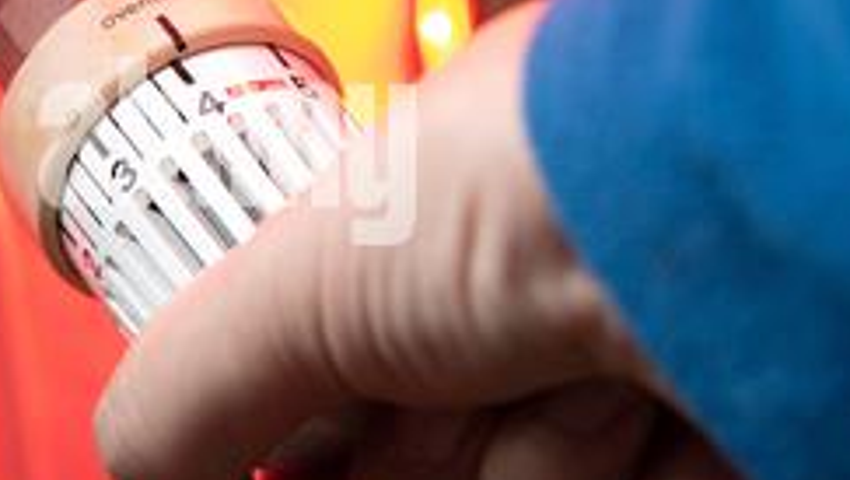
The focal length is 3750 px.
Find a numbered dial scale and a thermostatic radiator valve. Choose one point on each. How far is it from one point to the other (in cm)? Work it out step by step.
Numbered dial scale: pixel (169, 131), depth ~ 52.1 cm
Thermostatic radiator valve: pixel (89, 68), depth ~ 53.0 cm
Offset in the image plane ~ 1.5 cm
Depth offset = 53.0 - 52.1 = 0.9 cm
Distance = sqrt(offset in the image plane**2 + depth offset**2) = sqrt(1.5**2 + 0.9**2) = 1.7 cm
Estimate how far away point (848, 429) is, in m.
0.419
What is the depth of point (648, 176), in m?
0.418
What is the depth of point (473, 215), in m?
0.444
